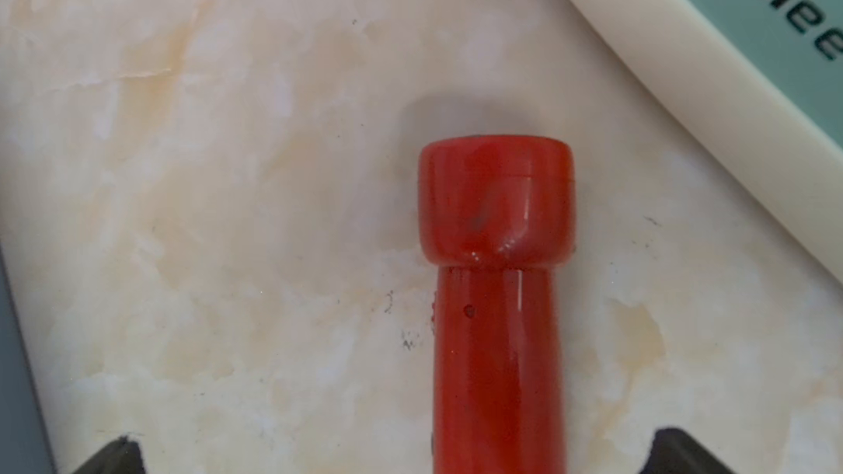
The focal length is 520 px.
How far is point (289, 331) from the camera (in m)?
0.191
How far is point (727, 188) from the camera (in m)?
0.163
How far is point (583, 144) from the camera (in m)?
0.176
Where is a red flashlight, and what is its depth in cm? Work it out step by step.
Location: (496, 184)
Edge pixels: (434, 396), (561, 393)
Size in pixels = √((561 − 434)² + (396 − 393)²) = 127 px
Physical size ≈ 3.4 cm
Distance = focal length × physical size / size in pixels = 520 × 3.4 / 127 = 13.9 cm
